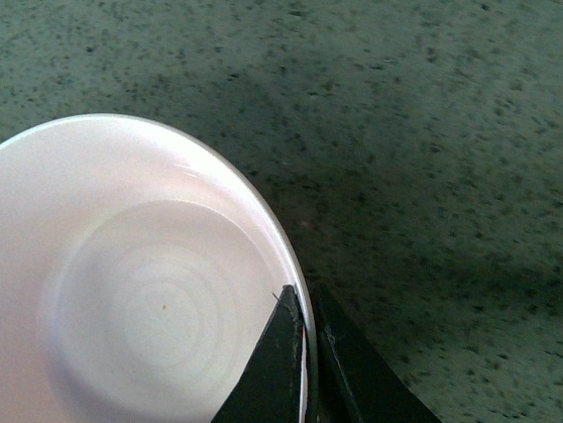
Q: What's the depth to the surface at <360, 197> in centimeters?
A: ~12.8 centimeters
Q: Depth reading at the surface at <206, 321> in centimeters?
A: ~12.9 centimeters
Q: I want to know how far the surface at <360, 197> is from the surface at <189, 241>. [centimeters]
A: ~5.8 centimeters
